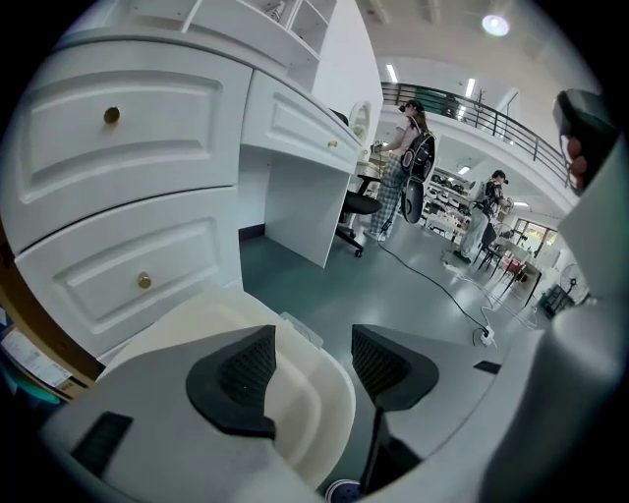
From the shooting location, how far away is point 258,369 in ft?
0.22

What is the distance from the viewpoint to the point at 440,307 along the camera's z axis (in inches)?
35.18

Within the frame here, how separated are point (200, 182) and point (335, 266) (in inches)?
38.78

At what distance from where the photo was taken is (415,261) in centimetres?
147.0

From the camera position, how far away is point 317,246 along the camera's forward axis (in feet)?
3.23

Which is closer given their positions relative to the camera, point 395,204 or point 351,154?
point 351,154

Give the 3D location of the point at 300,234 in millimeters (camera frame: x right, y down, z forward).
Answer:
(-112, -122, 1043)

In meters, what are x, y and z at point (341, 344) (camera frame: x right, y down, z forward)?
(0.113, 0.415, 0.591)

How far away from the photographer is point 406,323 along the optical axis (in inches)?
29.25

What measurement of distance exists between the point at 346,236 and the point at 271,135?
109.3 centimetres

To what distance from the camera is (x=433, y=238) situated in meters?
2.67

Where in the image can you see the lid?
(310, 414)

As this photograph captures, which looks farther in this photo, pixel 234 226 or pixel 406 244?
pixel 406 244

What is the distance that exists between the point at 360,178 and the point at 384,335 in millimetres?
1596

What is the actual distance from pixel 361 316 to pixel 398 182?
145.0 centimetres

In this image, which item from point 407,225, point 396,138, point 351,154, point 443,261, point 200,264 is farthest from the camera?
point 407,225

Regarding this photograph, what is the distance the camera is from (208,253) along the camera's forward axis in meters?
0.27

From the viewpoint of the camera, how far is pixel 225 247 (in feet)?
0.98
